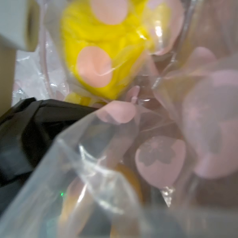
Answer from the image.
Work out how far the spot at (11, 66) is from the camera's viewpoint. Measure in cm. 10.7 cm
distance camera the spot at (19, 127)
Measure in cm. 9.5 cm
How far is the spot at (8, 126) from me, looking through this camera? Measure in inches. 3.9 in
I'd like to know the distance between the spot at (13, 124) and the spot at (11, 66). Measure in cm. 4.1 cm
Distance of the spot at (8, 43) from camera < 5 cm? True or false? false
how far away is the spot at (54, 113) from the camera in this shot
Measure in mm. 107 mm
